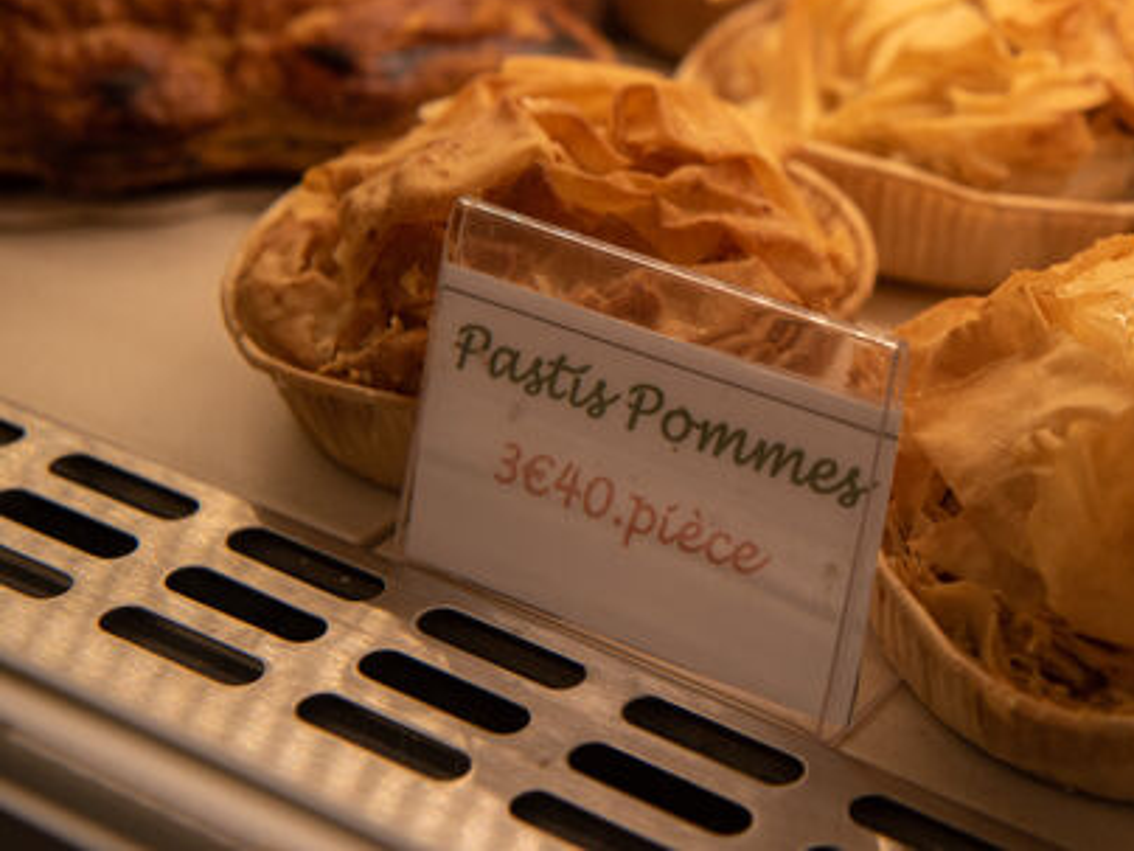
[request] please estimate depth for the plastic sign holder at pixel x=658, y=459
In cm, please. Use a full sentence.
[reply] The camera sees the plastic sign holder at pixel x=658, y=459 at a depth of 47cm.
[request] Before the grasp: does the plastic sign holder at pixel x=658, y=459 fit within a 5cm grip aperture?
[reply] no
